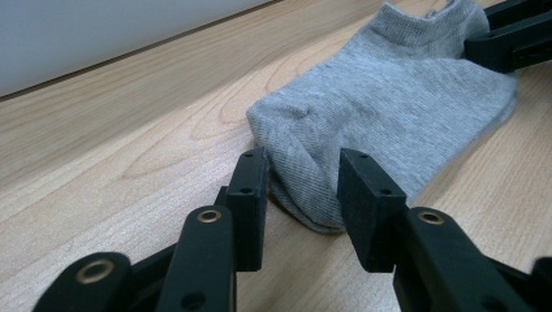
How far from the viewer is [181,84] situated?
0.455 feet

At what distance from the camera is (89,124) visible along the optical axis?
120mm

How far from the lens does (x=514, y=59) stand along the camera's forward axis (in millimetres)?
141

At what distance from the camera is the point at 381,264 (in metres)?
0.07

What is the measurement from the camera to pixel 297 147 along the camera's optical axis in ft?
0.32

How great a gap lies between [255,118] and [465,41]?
131 mm

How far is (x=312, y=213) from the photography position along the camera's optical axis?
93 millimetres

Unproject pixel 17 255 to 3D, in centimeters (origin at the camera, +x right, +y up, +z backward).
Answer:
(-8.4, -3.2, -9.1)

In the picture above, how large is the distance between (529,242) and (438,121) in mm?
60

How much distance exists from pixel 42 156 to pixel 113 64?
56mm

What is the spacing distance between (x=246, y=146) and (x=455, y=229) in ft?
0.28

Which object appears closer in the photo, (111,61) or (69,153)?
(69,153)

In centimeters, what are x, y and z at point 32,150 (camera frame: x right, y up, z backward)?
(-9.6, 0.2, -11.1)

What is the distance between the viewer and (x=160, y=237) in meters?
0.10

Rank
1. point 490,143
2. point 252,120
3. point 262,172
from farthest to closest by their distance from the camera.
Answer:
point 490,143 → point 252,120 → point 262,172

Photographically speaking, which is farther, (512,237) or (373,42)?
(373,42)

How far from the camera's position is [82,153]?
113 millimetres
